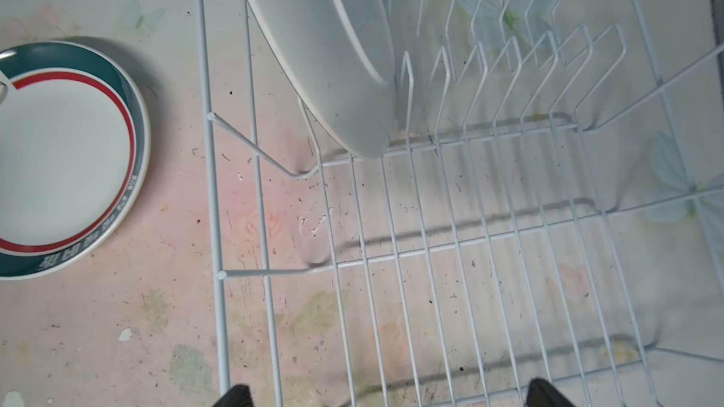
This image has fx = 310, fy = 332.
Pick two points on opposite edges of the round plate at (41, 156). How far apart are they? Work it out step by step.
Actual span ≈ 20.4 cm
Edge pixels: (40, 42), (40, 274)
Apparent span = 274 - 42 = 232 px
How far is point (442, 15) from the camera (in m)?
0.323
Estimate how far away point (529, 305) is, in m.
0.273
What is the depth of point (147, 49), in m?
0.322
